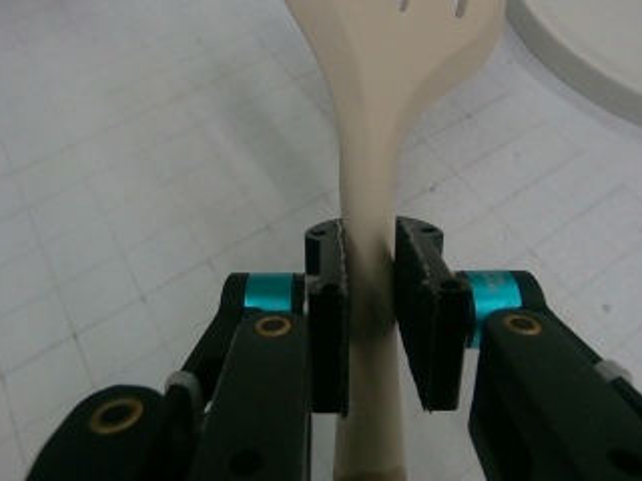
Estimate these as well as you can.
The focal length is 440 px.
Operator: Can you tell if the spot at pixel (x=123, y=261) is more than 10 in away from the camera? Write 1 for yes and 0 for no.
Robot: 0
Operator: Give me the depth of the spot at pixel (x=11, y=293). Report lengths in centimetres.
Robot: 14.9
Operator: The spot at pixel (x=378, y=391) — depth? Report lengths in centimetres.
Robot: 8.8
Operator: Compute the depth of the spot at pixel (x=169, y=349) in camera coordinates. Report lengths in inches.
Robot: 5.4
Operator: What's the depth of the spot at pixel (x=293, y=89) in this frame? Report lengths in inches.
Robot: 7.4
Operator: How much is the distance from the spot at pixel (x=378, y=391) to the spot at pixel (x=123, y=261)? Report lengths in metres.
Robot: 0.106
